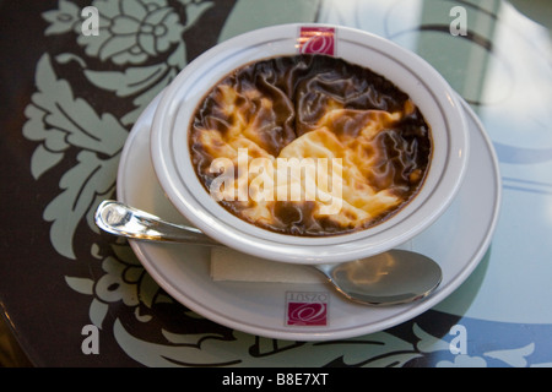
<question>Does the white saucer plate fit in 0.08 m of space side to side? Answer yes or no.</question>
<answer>No.</answer>
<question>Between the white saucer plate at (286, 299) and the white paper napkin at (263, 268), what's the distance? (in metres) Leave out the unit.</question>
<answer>0.017</answer>
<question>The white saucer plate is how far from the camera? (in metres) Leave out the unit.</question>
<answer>0.418</answer>
